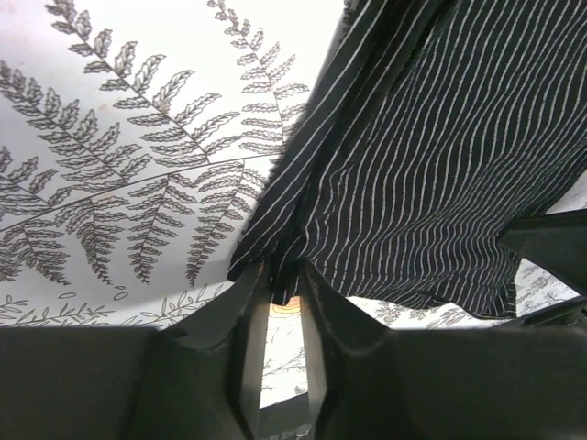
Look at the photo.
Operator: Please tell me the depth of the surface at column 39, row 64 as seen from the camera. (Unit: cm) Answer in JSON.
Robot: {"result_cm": 8.0}
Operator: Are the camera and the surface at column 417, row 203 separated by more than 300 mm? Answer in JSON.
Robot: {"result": false}
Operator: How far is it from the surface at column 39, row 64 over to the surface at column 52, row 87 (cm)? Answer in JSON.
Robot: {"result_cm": 0.5}
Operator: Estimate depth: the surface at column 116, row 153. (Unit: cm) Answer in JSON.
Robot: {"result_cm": 9.9}
